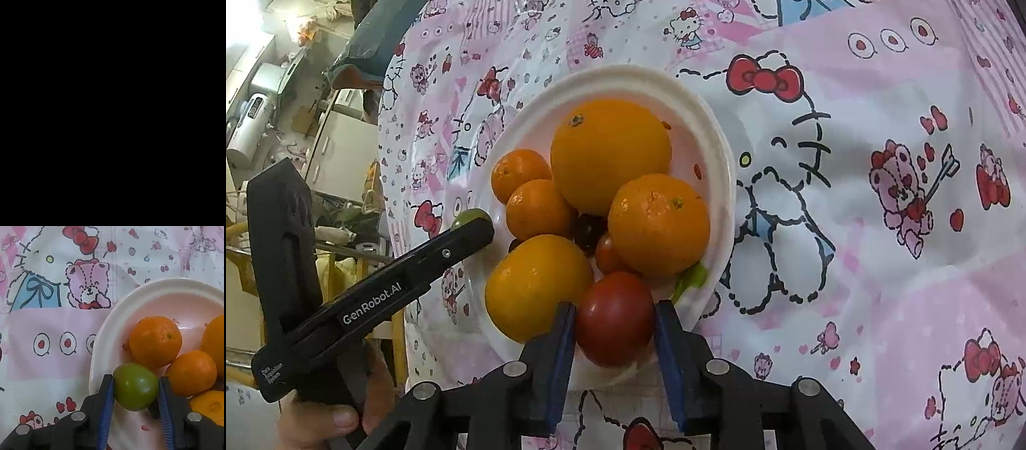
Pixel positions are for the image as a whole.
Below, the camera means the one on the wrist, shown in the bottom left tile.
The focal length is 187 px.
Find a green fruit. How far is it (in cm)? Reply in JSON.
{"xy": [136, 390], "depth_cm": 10.7}
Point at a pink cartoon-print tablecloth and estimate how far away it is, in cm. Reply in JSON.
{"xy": [61, 333], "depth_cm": 14.4}
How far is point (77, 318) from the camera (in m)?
0.153
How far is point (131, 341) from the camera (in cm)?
14.7
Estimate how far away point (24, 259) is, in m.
0.159
